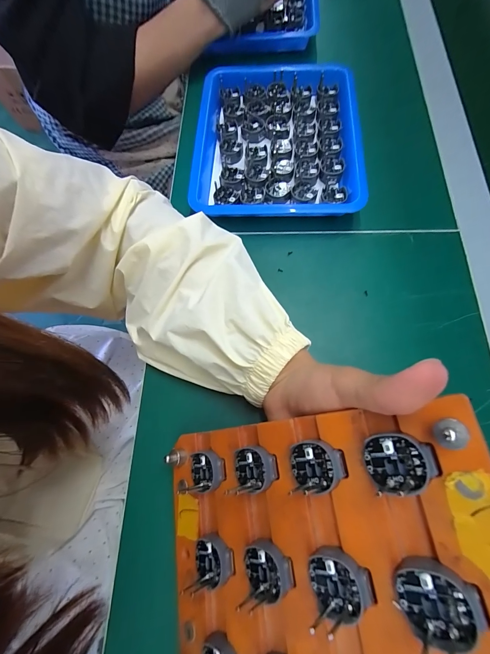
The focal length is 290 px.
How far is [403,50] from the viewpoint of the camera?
0.422 meters

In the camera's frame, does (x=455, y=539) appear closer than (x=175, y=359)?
Yes

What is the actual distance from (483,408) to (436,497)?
0.506 feet

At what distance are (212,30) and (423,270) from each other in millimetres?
377

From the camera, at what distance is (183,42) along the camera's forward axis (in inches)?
13.56

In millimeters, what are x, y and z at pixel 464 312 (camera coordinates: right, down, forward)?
(195, -13, 253)

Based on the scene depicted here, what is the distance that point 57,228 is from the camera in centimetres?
19.4

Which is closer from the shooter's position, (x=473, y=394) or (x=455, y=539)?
(x=455, y=539)

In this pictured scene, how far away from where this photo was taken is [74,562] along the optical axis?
12.53 inches

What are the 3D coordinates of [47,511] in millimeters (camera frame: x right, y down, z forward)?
(-215, 200, 309)

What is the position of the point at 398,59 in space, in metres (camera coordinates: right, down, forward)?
(0.231, -0.403, 0.429)

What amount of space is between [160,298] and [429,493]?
0.684 feet

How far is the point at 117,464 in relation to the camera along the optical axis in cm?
36.9

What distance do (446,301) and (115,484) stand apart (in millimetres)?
422

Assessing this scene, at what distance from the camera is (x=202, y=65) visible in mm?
380

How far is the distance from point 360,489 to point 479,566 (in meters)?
0.046

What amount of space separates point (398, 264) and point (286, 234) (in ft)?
0.364

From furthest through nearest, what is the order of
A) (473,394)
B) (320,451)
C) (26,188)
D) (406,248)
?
1. (406,248)
2. (473,394)
3. (26,188)
4. (320,451)

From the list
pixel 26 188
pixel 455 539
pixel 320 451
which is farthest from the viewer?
pixel 26 188

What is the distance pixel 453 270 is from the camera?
0.262 meters

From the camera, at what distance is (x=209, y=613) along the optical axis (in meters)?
0.176

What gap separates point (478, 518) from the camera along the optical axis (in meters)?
0.112

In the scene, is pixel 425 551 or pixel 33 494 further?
pixel 33 494
